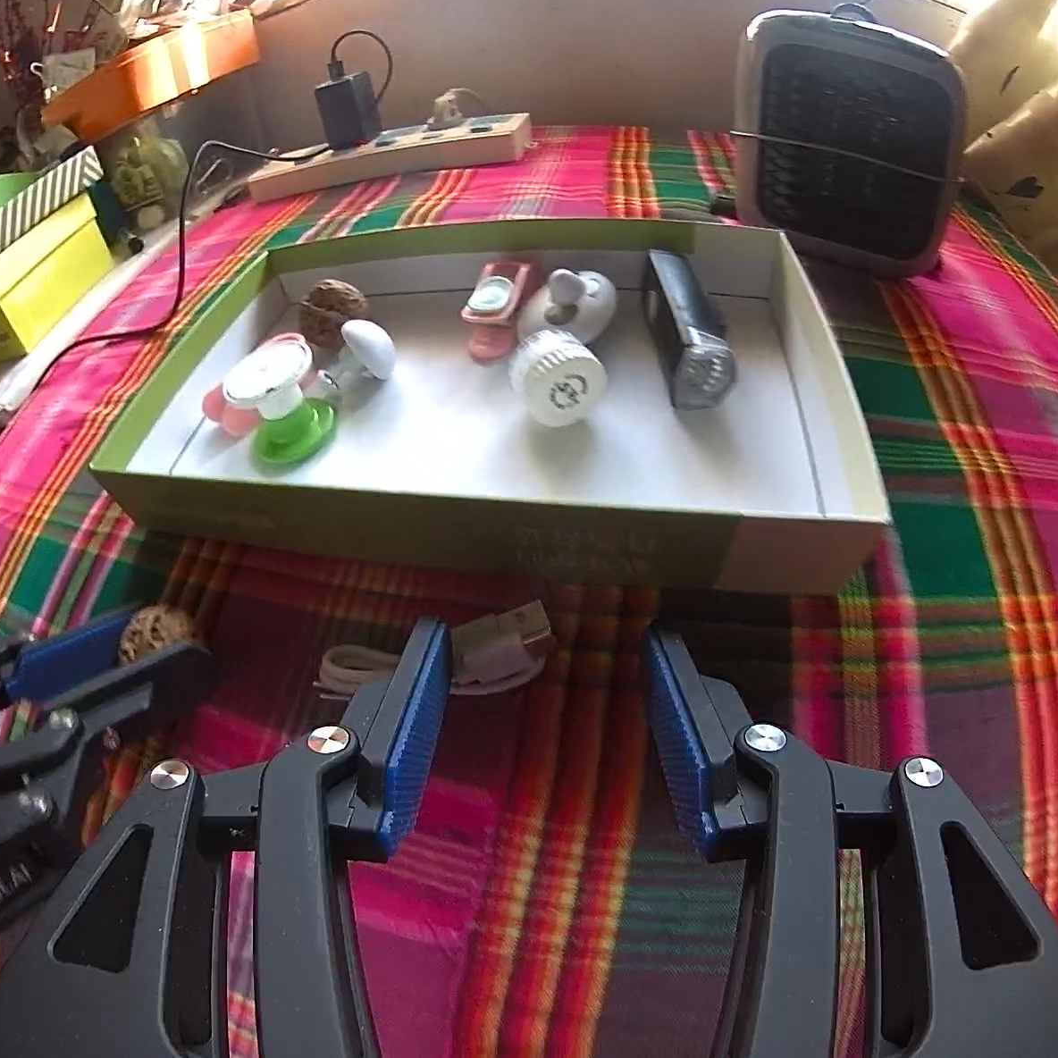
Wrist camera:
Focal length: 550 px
Which way must the camera pan, right or left, for the shallow green-edged box at <759, 491> to arrive at the middle of the frame?
A) right
B) left

A

Could the gripper sweep through the whole left half of the photo and hit the part of the shallow green-edged box at <759, 491>?
A) no
B) yes

A

